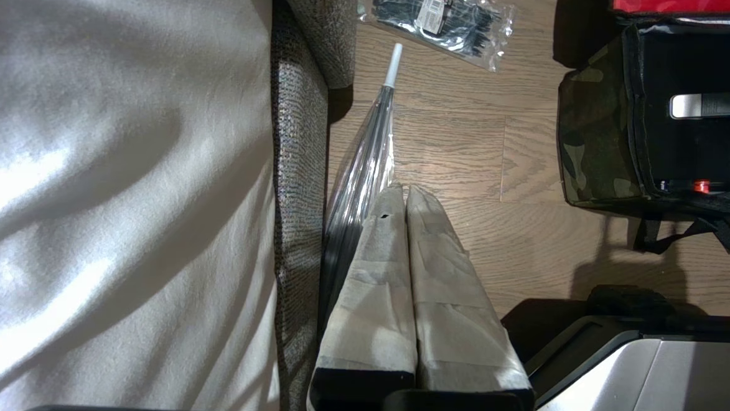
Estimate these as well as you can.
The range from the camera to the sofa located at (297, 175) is 0.339 meters.
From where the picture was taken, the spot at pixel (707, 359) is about 0.357 meters away.
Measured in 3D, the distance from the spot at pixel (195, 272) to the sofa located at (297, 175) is 0.178 meters.
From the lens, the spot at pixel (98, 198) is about 0.118 meters away.
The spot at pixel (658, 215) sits 0.558 meters from the camera.
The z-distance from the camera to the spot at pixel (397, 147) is 0.628 meters.
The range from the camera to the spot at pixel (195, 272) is 0.170 meters.
